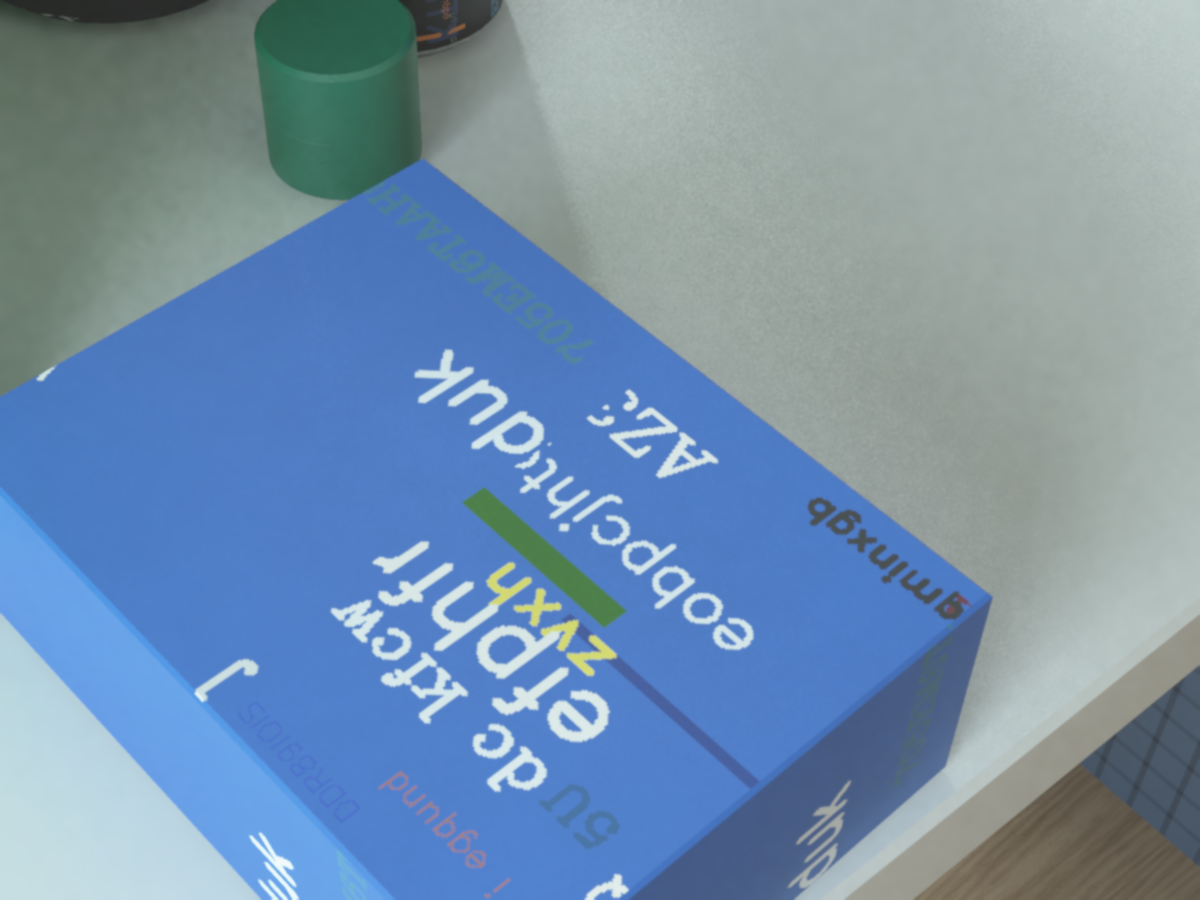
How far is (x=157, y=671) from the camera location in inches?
12.84

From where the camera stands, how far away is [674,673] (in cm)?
32.3

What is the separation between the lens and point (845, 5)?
52.6cm

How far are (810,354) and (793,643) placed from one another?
0.13 meters

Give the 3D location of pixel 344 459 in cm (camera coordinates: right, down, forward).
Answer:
(-4.4, 0.2, 35.0)

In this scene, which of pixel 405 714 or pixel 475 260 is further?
pixel 475 260

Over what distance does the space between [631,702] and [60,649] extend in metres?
0.11

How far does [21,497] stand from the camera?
0.34 m

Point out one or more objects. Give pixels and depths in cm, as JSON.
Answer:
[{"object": "cylinder", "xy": [339, 93], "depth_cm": 44.7}]

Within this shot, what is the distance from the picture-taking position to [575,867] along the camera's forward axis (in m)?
0.30

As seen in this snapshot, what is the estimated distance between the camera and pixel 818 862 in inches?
13.87

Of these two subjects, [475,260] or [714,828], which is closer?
[714,828]

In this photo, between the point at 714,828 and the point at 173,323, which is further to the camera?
the point at 173,323

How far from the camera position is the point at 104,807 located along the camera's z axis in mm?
365

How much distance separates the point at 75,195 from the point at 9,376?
5.7cm

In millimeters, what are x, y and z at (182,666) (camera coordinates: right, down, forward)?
(-65, 34, 321)

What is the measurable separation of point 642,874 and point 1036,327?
19.7 cm

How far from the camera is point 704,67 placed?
50.8 cm
